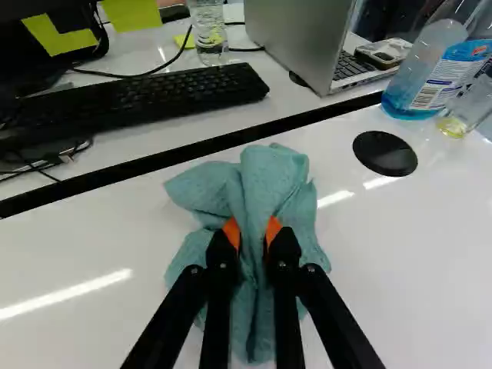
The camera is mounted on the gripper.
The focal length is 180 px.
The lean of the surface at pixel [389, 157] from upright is 90 deg.
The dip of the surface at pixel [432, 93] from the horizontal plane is 87 deg.
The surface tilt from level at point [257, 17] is 87 deg.
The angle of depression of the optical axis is 58 deg.
